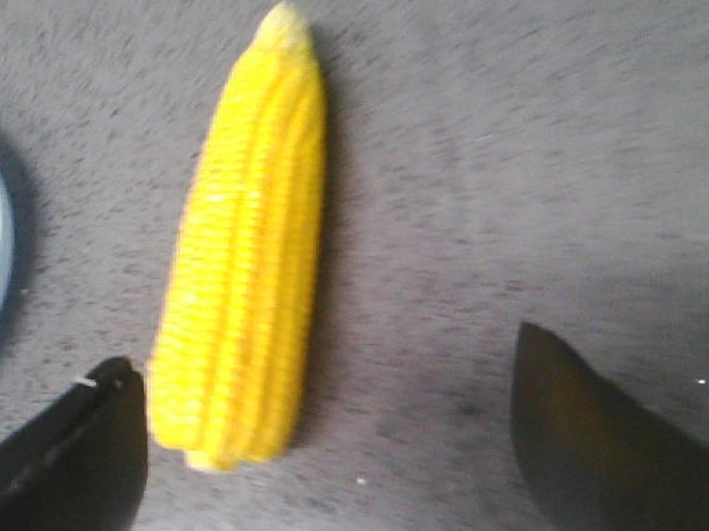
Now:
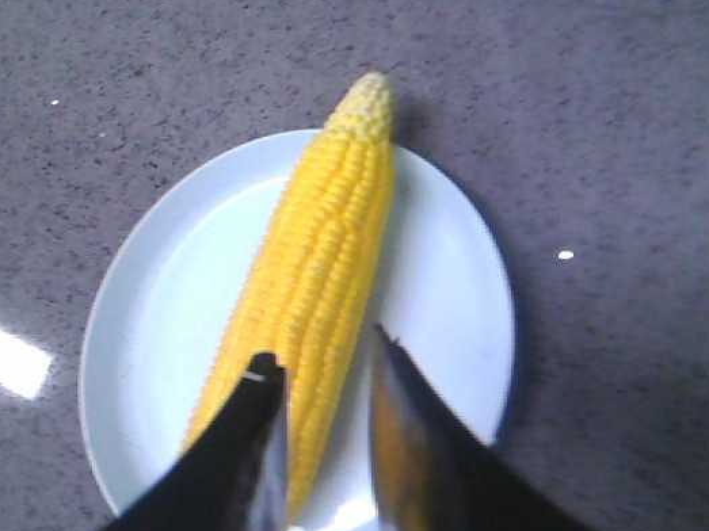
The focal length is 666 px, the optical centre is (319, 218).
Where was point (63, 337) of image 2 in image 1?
out of view
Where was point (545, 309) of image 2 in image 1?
[46, 185]
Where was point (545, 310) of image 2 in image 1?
[46, 186]
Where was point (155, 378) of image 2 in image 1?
out of view
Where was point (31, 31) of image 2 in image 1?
out of view
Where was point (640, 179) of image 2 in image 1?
[102, 72]
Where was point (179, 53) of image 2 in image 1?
out of view
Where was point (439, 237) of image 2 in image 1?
out of view
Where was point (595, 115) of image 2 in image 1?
[69, 37]
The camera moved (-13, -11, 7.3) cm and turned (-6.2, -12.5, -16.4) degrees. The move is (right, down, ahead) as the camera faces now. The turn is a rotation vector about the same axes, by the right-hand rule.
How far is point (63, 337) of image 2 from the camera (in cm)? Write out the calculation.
Match in image 1: out of view, so can't triangulate
Depth ~ 32.7 cm
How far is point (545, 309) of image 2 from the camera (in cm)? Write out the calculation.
Match in image 1: (46, 185)
Lens distortion: small
With the camera's turn undone = (46, 185) rotated by (6.2, 12.5, 16.4) degrees = (228, 64)
Shift in x = 228 - 545 = -317 px
Pixels from centre = 228 - 319 = -91 px
Depth = (focal length * move right - pixels from centre * move ahead) / shift = (666 * (-13) - (-91) * 7.3) / (-317) = (-8658 - (-664.3)) / (-317) = -7993.7 / (-317) = 25.2 cm
